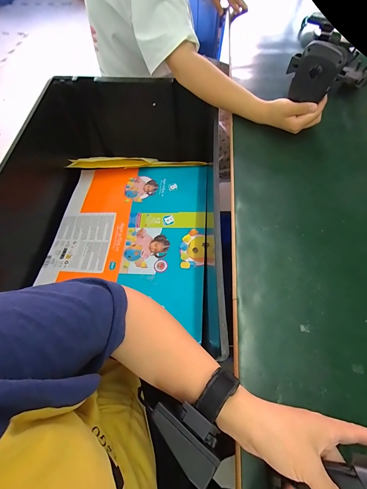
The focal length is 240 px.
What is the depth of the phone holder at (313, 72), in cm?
41.0
